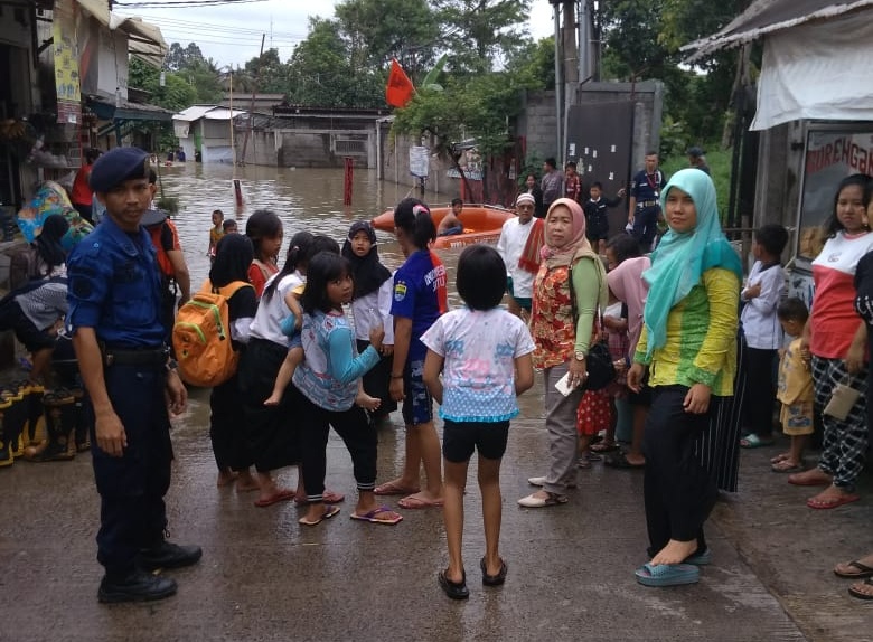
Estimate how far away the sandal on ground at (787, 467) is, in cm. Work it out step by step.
Endpoints: (771, 466), (803, 466)
Physical size ≈ 18.9 cm
Size in the image = 803 - 771 = 32 px
Focal length ≈ 830 px
Depth = focal length × physical size / size in the image = 830 × 18.9 / 32 = 490.2 cm
